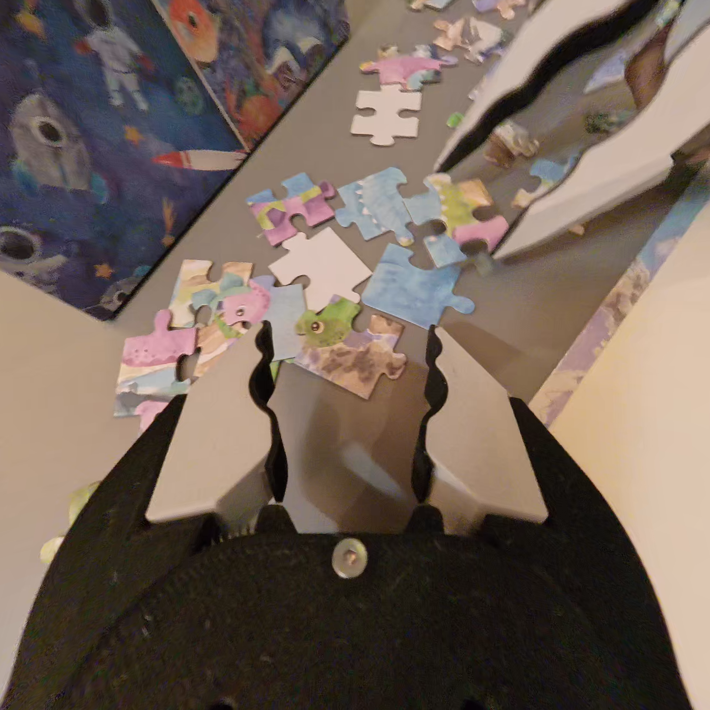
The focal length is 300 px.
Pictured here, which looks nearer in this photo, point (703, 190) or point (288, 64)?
point (703, 190)

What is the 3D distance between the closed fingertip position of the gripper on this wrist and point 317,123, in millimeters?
177

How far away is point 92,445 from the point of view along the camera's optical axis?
0.158 meters

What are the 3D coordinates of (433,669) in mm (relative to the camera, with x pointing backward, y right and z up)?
(-39, 10, -41)

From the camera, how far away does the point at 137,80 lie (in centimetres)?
15.5

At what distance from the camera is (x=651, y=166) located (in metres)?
0.107

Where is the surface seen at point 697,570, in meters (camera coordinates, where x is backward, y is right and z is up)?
(-0.125, 0.143, -0.090)

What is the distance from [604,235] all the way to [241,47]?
25.3 centimetres

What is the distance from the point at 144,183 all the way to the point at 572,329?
9.98 inches

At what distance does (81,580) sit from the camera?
0.051 metres

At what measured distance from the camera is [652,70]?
138 mm

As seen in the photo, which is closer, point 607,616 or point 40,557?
point 607,616

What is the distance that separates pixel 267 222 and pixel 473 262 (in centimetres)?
13.3

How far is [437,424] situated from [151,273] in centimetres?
20.1

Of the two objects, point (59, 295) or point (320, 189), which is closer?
point (59, 295)

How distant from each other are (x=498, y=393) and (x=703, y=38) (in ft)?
0.439

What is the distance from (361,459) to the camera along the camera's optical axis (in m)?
0.148

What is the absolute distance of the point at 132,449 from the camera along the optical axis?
0.073 m

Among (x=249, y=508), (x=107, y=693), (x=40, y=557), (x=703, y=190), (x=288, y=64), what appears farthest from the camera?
(x=288, y=64)

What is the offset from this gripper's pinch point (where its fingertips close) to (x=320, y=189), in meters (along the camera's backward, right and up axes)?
(-0.049, -0.023, 0.097)

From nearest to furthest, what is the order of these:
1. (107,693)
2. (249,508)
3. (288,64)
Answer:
1. (107,693)
2. (249,508)
3. (288,64)

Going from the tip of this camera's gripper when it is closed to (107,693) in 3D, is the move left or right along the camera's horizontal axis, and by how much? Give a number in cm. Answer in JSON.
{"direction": "left", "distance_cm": 3.1}

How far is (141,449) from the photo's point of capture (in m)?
0.073

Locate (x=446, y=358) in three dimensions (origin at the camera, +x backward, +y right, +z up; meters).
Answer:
(-0.108, 0.033, -0.001)

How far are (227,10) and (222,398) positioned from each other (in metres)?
0.236

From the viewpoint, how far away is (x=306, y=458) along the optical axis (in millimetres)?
150

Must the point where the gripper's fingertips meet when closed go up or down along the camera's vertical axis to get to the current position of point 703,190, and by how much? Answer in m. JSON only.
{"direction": "up", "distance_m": 0.087}
